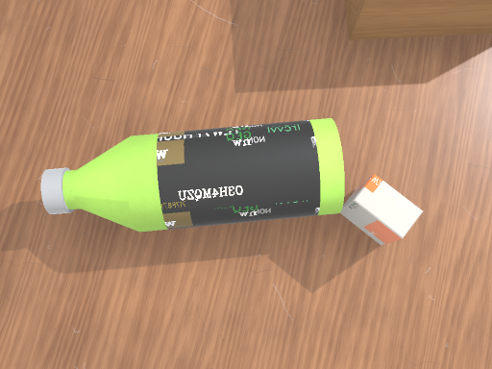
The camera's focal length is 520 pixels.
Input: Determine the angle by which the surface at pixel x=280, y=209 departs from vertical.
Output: 28°
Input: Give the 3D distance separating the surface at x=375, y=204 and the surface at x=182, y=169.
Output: 121 millimetres
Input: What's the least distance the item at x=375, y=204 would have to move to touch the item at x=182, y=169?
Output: 5 millimetres
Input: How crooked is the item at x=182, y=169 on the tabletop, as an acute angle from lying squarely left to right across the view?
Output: 5°
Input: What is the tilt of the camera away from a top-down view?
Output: 11°
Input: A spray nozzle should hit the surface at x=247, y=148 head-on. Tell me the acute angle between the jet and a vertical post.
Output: 18°
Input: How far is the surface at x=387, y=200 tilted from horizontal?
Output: 0°
